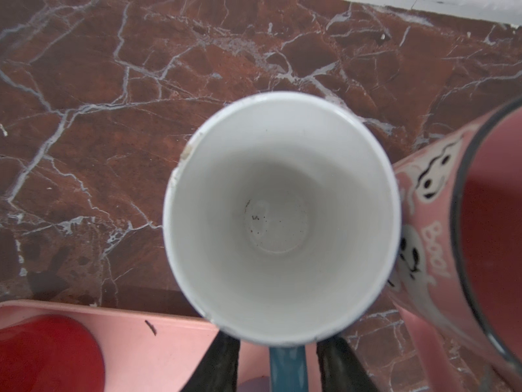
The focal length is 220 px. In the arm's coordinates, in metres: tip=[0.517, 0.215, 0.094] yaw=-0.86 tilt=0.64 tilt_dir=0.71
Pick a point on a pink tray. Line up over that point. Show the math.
Pink tray: at (160, 339)
Going straight down, the gripper lands at: (273, 323)
Error right in the picture ≈ -0.084 m
Error up in the picture ≈ -0.035 m
Picture right, in the arm's axes = (cos(yaw), sin(yaw)) = (cos(-0.86), sin(-0.86)) = (0.652, -0.758)
Picture up, in the arm's axes = (-sin(yaw), cos(yaw)) = (0.758, 0.652)
Move = error right × picture right + error up × picture up = -0.084 × (0.652, -0.758) + (-0.035) × (0.758, 0.652) = (-0.081, 0.041) m
New position = tip + move = (0.517, 0.215) + (-0.081, 0.041) = (0.436, 0.256) m
Length of the move = √((-0.081)² + 0.041²) = 0.091 m
Lined up before the move (within 0.02 m)? 0.091 ≥ 0.02, so no
